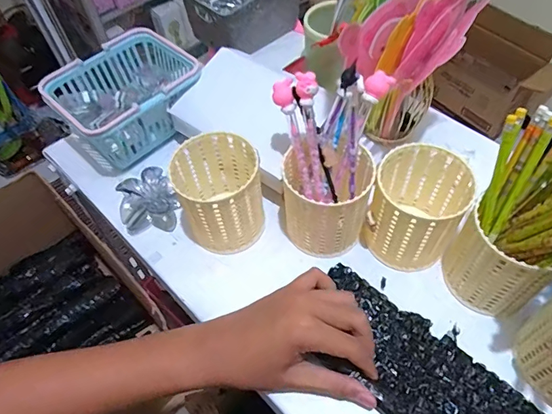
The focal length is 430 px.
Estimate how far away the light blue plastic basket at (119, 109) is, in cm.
53.0
